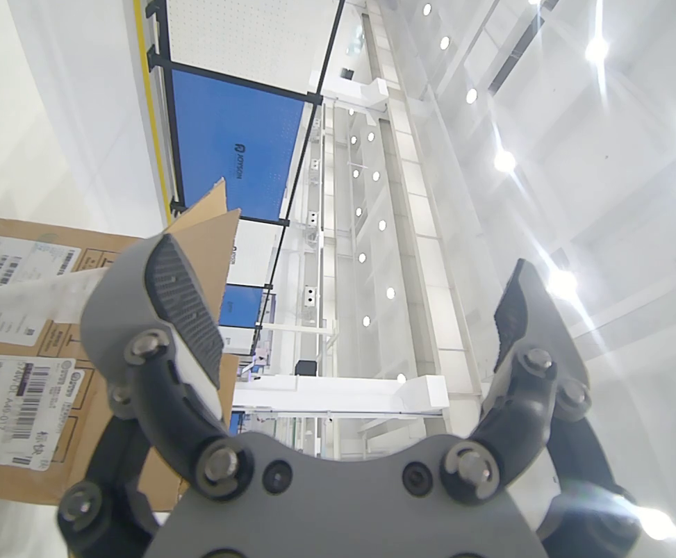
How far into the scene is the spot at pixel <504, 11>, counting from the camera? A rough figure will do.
15 feet.
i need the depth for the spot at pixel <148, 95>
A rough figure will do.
7 feet.
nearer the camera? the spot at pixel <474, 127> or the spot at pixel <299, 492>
The spot at pixel <299, 492>.
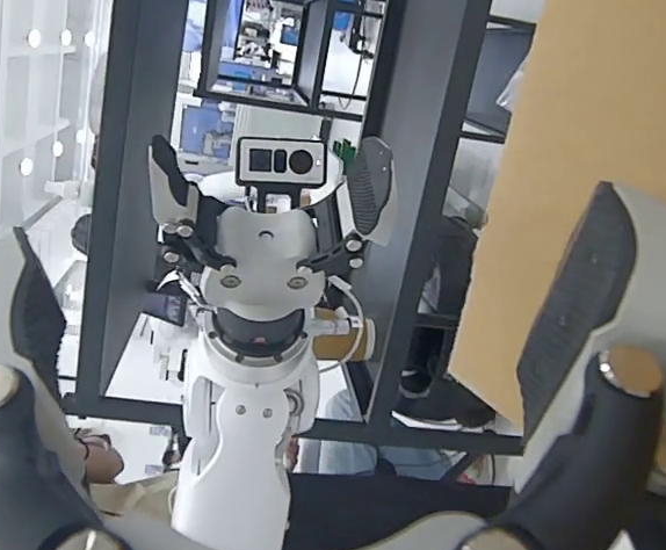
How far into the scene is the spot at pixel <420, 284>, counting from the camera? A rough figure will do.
2 feet.
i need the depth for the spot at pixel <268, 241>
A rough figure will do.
1 foot.
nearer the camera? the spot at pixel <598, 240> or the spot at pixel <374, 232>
The spot at pixel <598, 240>.
